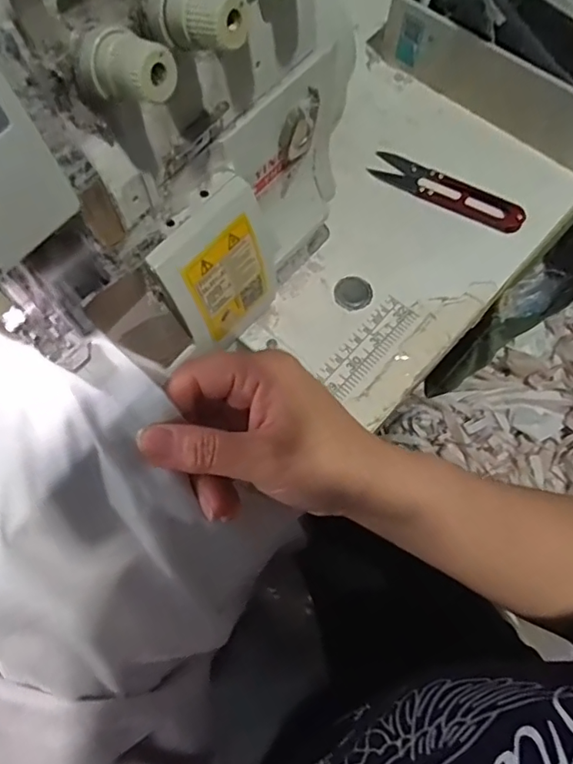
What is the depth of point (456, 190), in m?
0.39
